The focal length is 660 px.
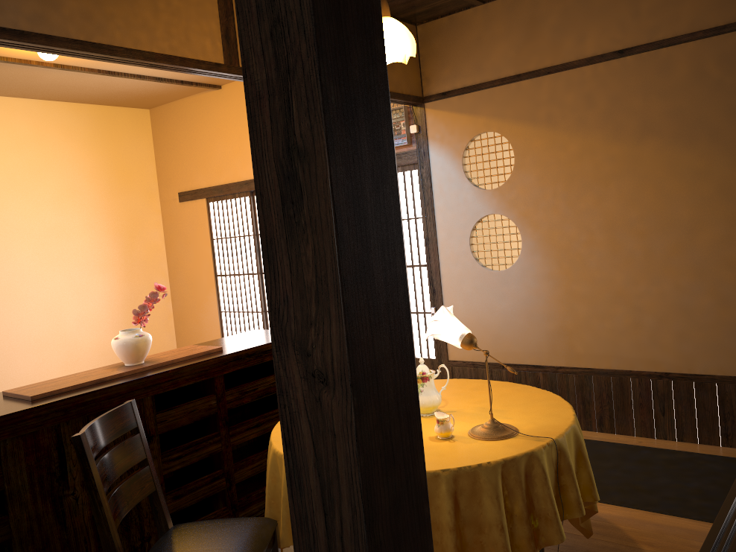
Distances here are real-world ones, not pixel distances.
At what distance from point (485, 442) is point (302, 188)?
2058 millimetres

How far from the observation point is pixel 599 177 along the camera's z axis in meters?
4.31

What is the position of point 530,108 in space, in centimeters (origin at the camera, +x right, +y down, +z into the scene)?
(112, -116, 453)

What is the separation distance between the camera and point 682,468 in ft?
12.4

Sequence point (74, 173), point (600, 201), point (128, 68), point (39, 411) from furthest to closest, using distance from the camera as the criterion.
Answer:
1. point (74, 173)
2. point (128, 68)
3. point (600, 201)
4. point (39, 411)

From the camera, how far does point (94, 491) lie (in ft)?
7.21

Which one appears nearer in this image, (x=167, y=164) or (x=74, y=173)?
(x=74, y=173)

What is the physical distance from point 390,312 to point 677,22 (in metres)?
4.01

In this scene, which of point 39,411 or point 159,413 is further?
point 159,413

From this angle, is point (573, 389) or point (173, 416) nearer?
point (173, 416)

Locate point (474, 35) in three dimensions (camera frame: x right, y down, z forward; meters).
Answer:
(0.77, -1.73, 4.72)

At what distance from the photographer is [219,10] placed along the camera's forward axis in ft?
11.5

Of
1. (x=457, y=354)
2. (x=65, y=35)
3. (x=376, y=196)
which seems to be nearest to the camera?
(x=376, y=196)

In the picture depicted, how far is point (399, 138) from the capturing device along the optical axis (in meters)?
5.21

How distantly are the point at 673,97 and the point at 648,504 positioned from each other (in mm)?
2357

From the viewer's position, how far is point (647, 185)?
4.13 meters

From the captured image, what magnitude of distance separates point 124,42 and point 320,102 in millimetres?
2850

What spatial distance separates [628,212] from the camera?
4220mm

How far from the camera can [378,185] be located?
2.21 ft

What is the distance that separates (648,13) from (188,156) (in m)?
4.63

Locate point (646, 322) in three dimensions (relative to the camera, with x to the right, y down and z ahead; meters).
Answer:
(1.78, 0.29, 4.24)

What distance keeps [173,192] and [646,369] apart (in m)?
5.06

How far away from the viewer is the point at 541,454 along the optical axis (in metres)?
2.39
